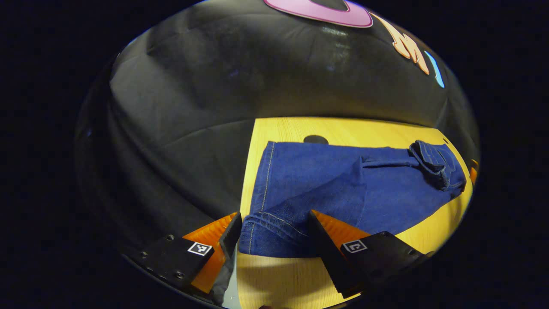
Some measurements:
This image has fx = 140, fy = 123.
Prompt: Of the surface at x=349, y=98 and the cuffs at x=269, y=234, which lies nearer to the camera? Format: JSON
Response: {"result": "cuffs at x=269, y=234"}

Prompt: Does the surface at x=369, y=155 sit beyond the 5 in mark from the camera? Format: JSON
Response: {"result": true}

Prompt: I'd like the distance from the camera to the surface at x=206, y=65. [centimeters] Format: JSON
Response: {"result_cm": 23}

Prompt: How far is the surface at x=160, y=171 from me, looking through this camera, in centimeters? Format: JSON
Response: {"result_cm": 38}

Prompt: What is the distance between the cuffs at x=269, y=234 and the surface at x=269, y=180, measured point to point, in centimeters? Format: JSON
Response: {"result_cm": 10}

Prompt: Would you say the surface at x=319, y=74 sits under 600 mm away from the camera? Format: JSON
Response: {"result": true}

